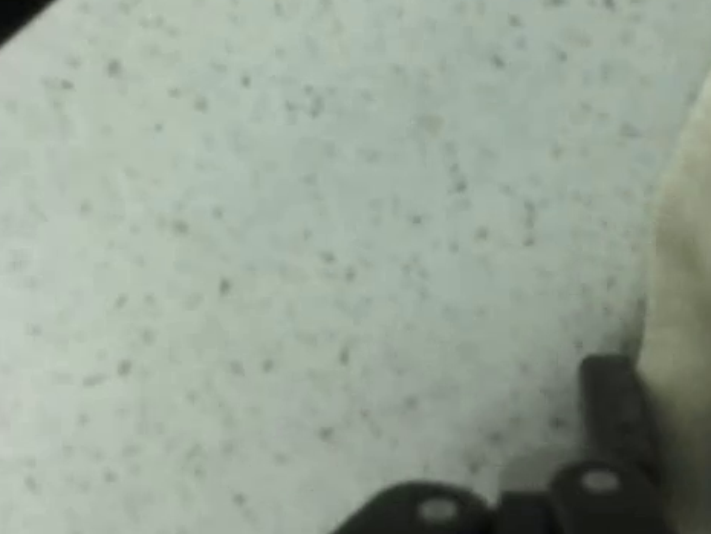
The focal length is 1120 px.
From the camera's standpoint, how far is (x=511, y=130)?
174mm

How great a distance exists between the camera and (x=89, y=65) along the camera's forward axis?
168 millimetres

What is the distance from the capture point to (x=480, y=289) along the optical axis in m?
0.174

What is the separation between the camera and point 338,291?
0.173 m

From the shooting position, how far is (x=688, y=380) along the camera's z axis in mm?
175

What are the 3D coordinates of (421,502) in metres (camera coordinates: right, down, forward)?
(0.007, 0.025, 0.119)

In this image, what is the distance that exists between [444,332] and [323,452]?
0.085 ft

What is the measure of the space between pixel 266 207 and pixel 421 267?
25 mm

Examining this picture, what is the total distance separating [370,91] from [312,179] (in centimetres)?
1.6

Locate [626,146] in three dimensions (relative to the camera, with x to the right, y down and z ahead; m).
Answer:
(0.043, -0.019, 0.175)

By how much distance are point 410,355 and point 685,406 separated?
0.045 metres

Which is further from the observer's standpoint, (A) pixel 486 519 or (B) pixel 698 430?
(B) pixel 698 430

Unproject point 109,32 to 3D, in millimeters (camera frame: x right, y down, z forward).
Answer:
(-35, -33, 168)

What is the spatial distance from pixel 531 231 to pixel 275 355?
44 millimetres

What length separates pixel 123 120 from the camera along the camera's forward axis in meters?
0.169

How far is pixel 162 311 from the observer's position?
0.171 meters

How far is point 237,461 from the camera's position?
0.173 metres

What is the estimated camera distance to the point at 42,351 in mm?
170

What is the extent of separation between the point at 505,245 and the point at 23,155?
71 millimetres

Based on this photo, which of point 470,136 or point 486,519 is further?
point 470,136

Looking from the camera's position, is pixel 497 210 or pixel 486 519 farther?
pixel 497 210
